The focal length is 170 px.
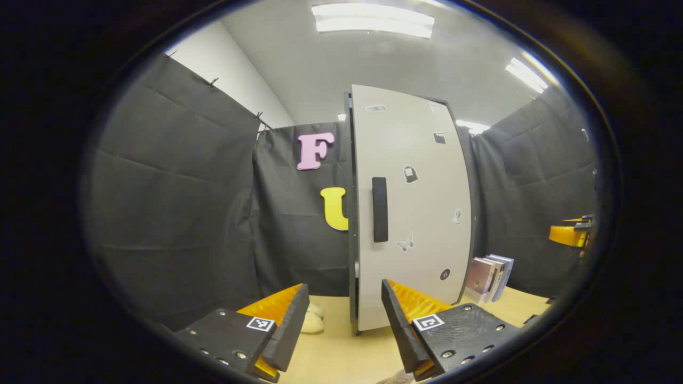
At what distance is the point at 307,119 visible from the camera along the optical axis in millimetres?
2943

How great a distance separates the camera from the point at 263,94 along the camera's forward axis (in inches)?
69.70

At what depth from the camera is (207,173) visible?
716 mm

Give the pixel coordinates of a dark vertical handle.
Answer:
(379, 209)

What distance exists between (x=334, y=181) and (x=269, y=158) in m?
0.54

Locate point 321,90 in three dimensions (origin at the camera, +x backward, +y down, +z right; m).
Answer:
(-2.142, -1.805, -0.291)

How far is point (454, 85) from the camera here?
1532mm

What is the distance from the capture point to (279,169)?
1187mm

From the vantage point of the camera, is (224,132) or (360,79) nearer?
(224,132)

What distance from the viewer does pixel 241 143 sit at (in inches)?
40.15

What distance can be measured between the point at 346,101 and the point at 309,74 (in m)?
2.02

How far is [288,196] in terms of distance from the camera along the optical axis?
109.7 centimetres

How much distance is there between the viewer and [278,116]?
2.26 meters

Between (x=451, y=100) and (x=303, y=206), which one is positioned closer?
(x=303, y=206)

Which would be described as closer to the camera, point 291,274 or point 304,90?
point 291,274

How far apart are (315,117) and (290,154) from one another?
2.12 m

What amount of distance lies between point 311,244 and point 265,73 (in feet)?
8.12

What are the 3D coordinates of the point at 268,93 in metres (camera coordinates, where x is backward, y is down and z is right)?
(-1.910, -1.668, -1.046)
